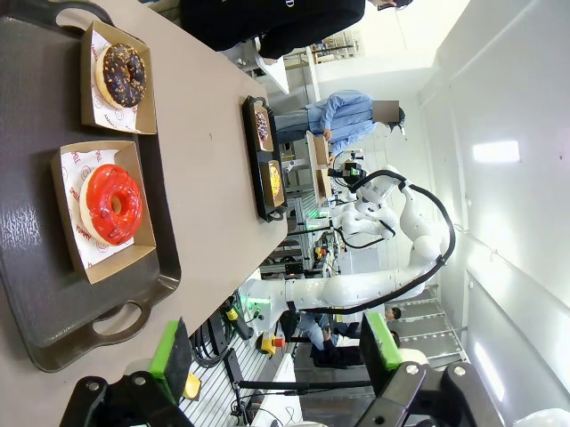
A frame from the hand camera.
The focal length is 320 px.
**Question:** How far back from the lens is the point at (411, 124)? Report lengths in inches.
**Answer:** 178.5

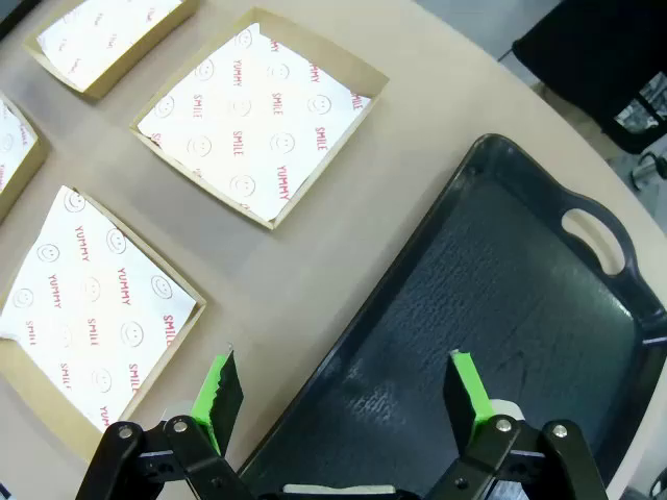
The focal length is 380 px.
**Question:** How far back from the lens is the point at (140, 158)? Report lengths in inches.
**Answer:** 9.9

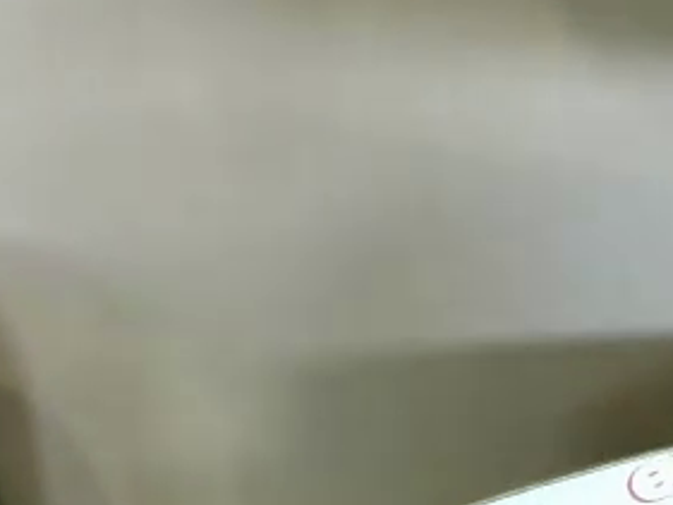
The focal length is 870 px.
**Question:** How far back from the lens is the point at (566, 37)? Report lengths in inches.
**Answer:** 7.0

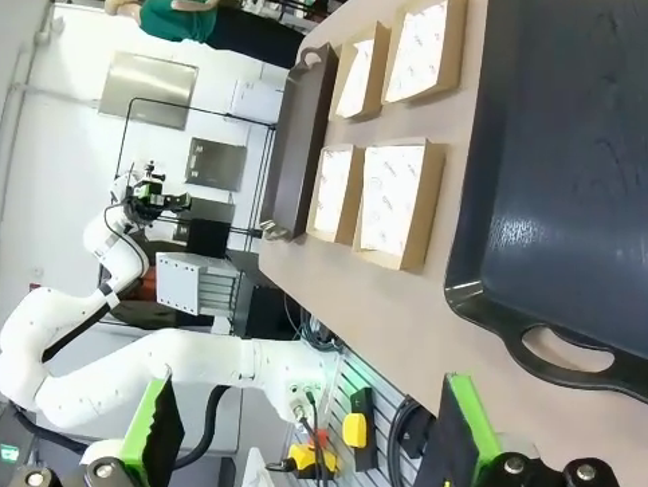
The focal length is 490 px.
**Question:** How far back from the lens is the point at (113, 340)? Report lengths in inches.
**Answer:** 162.6

